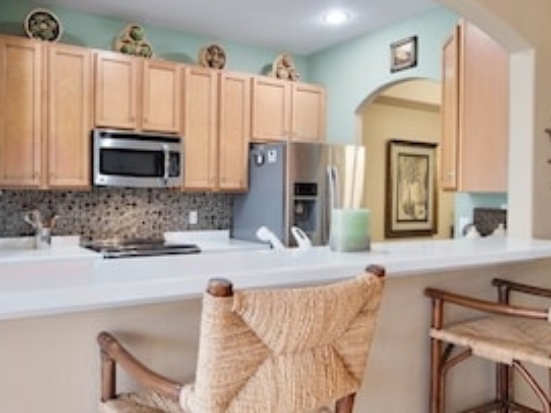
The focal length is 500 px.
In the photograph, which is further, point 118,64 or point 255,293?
point 118,64

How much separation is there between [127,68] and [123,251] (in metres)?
1.41

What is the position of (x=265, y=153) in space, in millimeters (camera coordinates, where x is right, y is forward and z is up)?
(-135, 4341, 455)

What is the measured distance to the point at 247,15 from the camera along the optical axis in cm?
399

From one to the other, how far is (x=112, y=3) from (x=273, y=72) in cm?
176

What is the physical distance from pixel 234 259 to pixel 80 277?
1.71 feet

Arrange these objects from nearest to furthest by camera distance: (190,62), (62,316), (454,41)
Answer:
(62,316), (454,41), (190,62)

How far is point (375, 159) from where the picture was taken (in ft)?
20.5

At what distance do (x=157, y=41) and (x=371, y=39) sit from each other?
189cm

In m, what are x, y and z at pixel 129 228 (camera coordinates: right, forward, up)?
(-1.26, 4.06, -0.18)

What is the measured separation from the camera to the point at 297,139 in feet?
15.8

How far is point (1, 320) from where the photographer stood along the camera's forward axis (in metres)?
1.08

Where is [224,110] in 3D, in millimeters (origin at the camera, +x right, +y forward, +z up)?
(-479, 4304, 826)

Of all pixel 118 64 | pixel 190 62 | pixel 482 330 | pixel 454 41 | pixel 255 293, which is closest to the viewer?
pixel 255 293

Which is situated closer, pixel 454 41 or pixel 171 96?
pixel 454 41

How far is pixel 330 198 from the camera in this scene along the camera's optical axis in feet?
14.5

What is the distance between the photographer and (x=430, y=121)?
6757 millimetres

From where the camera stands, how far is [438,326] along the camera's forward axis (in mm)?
2110

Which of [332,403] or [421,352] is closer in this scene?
[332,403]

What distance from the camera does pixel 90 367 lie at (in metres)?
1.24

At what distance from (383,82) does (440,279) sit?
280cm

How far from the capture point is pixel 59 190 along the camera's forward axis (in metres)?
3.61

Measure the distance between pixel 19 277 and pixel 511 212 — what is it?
2430 mm
